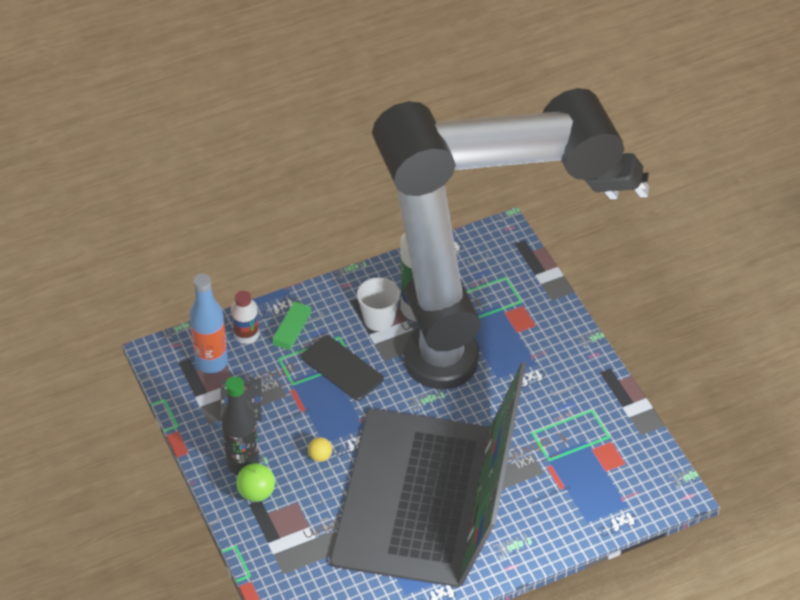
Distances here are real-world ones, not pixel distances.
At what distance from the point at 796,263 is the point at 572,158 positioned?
5.903ft

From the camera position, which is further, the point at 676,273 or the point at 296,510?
the point at 676,273

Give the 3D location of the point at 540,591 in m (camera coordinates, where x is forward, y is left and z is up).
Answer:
(4.448, -0.306, -0.635)

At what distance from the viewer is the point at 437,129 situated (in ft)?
10.898

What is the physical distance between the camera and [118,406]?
15.659 ft

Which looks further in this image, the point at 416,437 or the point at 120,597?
the point at 120,597

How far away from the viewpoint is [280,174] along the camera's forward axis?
5.248m

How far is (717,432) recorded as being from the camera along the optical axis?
15.489 ft

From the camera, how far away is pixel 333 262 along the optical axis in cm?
505.6

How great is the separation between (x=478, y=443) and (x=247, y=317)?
0.490m

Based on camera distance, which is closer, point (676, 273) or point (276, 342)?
point (276, 342)

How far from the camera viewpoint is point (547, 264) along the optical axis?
155.61 inches

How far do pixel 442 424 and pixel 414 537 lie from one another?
248 mm

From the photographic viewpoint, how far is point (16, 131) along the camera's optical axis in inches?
210.60

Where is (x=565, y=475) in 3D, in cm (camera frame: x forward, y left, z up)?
(363.5, -29.5, -31.2)

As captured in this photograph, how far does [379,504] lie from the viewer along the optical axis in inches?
141.01

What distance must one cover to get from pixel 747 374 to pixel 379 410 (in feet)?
4.622
